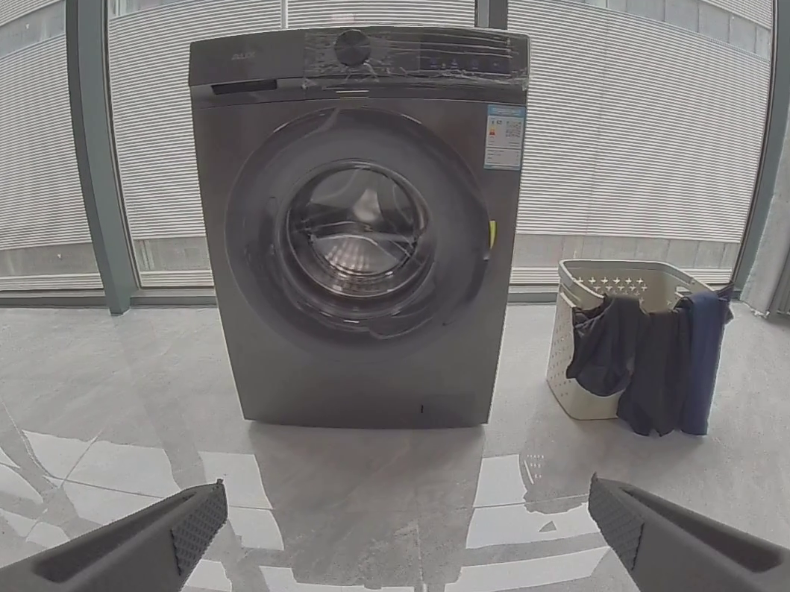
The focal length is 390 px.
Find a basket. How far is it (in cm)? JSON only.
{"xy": [606, 276], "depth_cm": 98.8}
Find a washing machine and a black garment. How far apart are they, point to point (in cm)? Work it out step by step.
Washing machine: pixel (357, 156), depth ≈ 62.5 cm
Black garment: pixel (631, 351), depth ≈ 74.4 cm
Difference in the image plane ≈ 66.1 cm
Depth difference = 74.4 - 62.5 = 11.9 cm
Total distance = √(difference in the image plane² + depth difference²) = √(66.1² + 11.9²) = 67.2 cm
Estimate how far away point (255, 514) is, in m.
0.663
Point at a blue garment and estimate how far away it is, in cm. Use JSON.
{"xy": [710, 312], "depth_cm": 73.4}
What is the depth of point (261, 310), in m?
0.719
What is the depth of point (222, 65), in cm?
55.6
